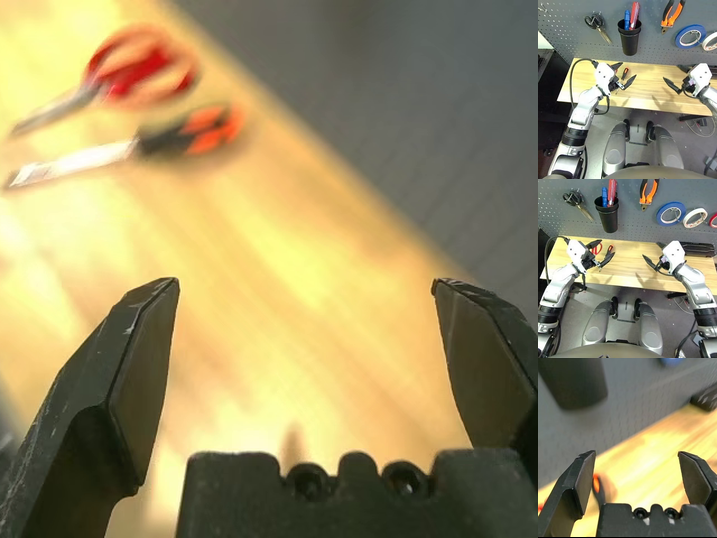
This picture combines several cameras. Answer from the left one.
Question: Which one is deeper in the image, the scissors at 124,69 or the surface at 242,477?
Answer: the scissors at 124,69

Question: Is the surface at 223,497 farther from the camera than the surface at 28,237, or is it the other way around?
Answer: the surface at 28,237

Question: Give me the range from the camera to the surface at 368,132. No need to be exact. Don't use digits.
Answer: twelve inches

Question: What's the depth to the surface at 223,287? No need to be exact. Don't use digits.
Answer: twelve inches

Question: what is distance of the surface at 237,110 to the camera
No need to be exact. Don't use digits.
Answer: fifteen inches

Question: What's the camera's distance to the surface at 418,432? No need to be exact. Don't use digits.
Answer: ten inches

